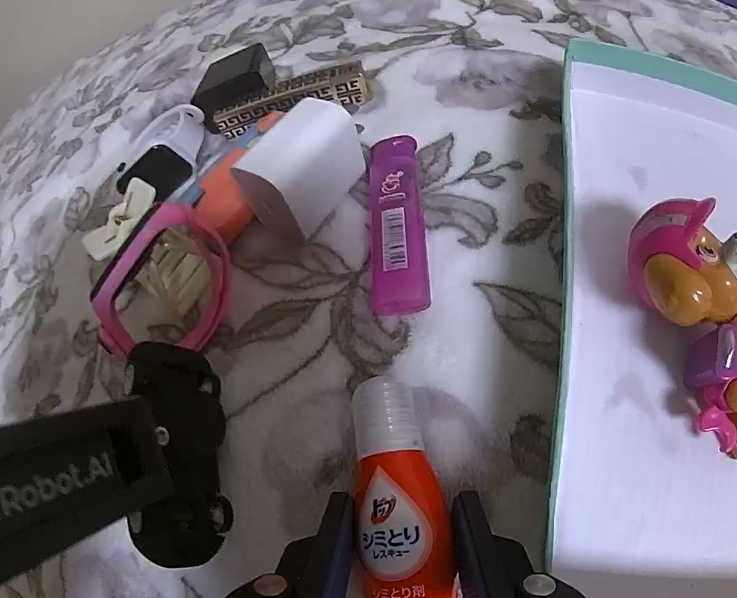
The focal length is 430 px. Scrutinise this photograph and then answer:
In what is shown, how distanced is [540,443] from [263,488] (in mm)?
88

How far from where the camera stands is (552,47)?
20.0 cm

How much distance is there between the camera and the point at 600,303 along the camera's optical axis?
12.5 centimetres

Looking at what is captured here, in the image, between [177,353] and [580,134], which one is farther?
[580,134]

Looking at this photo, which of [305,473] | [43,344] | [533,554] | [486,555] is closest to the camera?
[486,555]

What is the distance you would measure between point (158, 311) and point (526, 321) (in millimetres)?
148

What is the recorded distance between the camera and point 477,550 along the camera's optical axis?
79mm

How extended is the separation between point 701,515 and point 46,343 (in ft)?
0.99

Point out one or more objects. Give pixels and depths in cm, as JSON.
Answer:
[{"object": "tray", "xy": [614, 505], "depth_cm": 9.7}, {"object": "car", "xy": [178, 429], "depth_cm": 11.8}, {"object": "orange bottle", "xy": [402, 528], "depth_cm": 9.2}, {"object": "lighter", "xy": [396, 223], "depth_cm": 14.7}, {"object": "pink toy dog", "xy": [716, 318], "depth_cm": 9.2}]

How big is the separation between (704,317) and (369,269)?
110mm

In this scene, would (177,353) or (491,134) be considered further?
(491,134)

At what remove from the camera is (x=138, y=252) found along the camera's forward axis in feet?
0.42

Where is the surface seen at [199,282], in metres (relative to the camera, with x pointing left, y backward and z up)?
(0.071, -0.172, 0.009)

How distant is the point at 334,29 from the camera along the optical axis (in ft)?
0.82

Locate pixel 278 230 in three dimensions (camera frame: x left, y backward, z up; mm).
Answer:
(35, -167, 28)

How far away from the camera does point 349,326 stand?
14.5 cm

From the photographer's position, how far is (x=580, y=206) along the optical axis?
0.14 m

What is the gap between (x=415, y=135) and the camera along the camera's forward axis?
182mm
